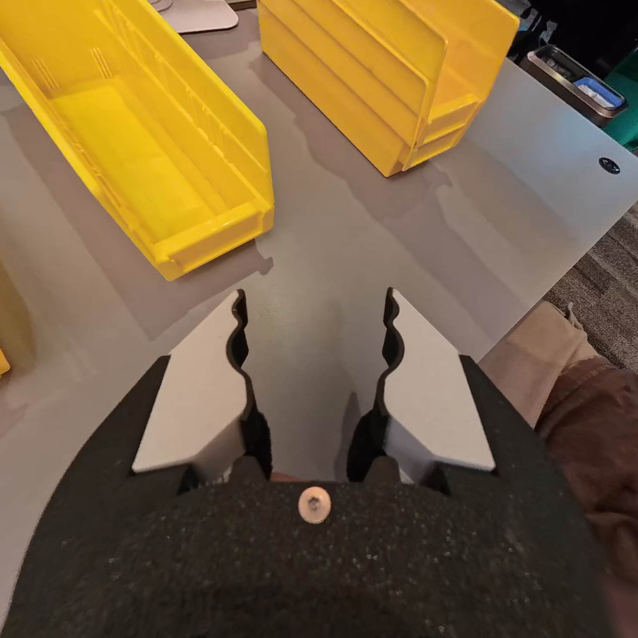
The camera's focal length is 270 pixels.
Seen from the camera, the dark tray seen at [580, 82] lies at a depth of 42.4 inches.
Checking point [315, 201] against point [233, 198], the farther from the camera turns out to be point [315, 201].
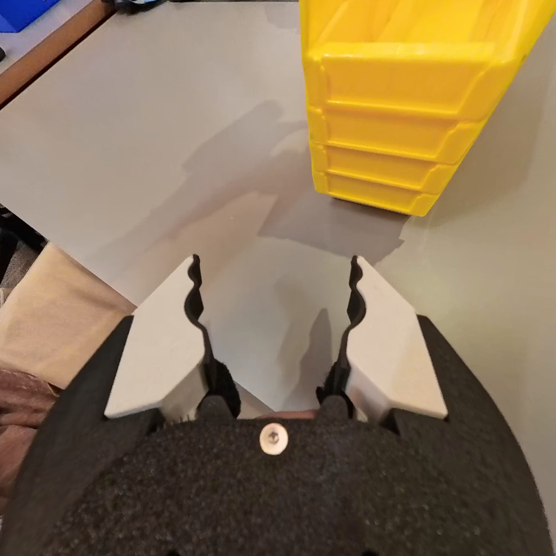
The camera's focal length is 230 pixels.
Seen from the camera, point [50, 281] lies at a depth of 11.5 inches.
Checking the nested yellow bins seen at [391, 126] against point [163, 504], the farther from the camera turns out to be the nested yellow bins seen at [391, 126].
